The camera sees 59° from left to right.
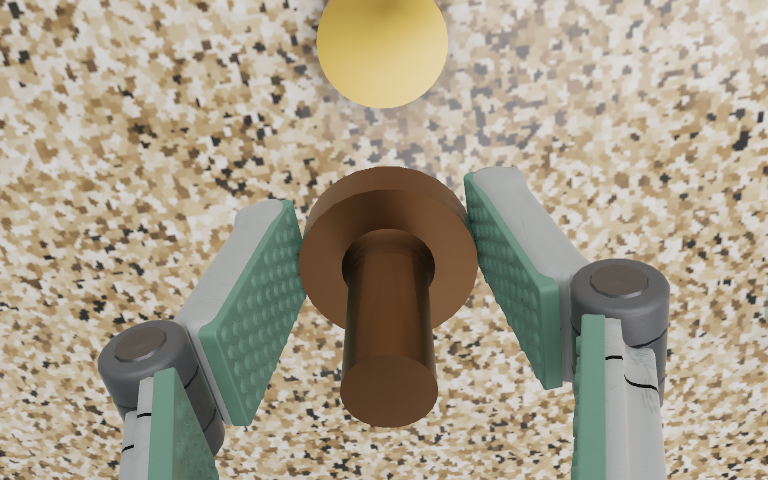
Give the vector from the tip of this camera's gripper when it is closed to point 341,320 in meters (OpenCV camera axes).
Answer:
(-0.011, 0.018, 0.009)

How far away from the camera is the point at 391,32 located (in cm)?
26.7

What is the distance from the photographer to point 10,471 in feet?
1.368

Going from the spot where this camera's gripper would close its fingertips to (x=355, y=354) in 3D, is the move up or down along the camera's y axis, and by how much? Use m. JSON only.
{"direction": "down", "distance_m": 0.019}

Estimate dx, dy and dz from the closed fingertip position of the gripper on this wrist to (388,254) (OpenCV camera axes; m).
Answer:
(0.001, 0.001, -0.010)

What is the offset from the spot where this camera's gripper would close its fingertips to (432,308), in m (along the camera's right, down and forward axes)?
(0.012, 0.014, 0.007)

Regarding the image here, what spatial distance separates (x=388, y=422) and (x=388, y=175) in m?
0.056

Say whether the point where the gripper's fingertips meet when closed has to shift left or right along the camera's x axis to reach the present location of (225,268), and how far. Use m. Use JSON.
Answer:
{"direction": "left", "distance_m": 0.032}

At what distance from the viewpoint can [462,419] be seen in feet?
1.291

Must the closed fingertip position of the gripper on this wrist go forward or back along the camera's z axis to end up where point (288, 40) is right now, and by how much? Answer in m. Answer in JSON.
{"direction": "forward", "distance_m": 0.124}

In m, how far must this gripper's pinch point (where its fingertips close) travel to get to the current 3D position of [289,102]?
0.156

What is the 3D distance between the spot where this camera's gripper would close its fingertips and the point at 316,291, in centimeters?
2.0

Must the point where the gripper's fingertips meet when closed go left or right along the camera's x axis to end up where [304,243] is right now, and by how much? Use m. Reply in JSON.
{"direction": "left", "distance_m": 0.019}

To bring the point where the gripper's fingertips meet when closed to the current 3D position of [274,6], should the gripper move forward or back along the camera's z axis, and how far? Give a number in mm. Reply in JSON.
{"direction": "forward", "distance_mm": 117}

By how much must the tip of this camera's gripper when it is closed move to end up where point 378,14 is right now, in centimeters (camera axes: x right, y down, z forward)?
(-0.2, -8.9, 10.5)

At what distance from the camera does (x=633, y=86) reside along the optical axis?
29.2 cm

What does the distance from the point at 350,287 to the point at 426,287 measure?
0.016m

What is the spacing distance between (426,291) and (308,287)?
32 mm

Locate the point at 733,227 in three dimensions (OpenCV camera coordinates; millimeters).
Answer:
(168, -6, 327)

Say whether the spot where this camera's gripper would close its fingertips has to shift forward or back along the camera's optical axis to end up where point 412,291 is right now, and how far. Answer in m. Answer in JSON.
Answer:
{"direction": "back", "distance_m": 0.020}
